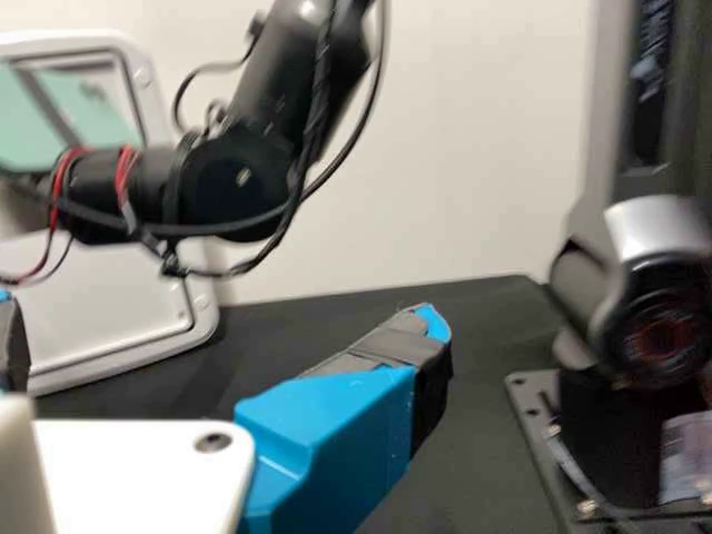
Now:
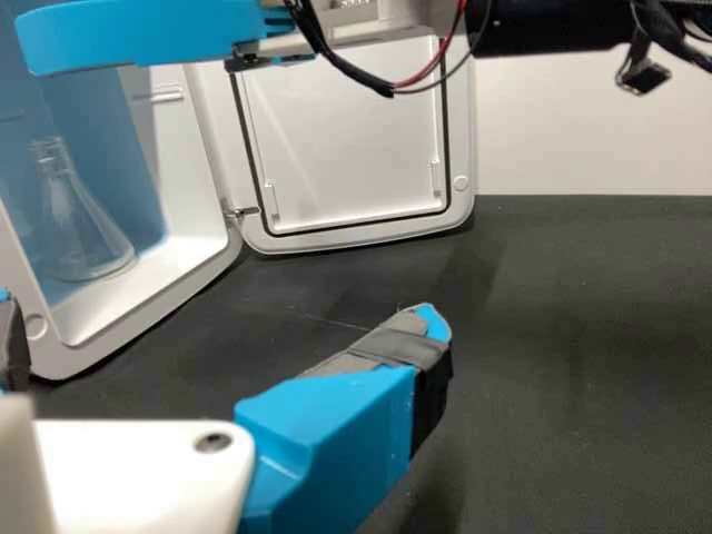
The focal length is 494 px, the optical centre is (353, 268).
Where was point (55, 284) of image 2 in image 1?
out of view
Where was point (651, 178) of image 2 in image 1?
[363, 275]
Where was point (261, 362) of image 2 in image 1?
out of view
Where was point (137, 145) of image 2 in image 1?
out of view
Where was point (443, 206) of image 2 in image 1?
[189, 324]
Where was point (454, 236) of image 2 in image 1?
[203, 350]
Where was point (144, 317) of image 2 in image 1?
out of view
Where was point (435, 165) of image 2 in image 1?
[174, 290]
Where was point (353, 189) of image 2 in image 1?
[95, 323]
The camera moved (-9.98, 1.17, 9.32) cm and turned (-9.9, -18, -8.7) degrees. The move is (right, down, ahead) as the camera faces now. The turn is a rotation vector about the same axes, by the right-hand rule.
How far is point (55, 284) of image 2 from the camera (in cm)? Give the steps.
Match in image 1: out of view, so can't triangulate
Depth ≈ 49.8 cm
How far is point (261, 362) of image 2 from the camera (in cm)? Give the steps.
Match in image 1: out of view, so can't triangulate
Depth ≈ 38.0 cm
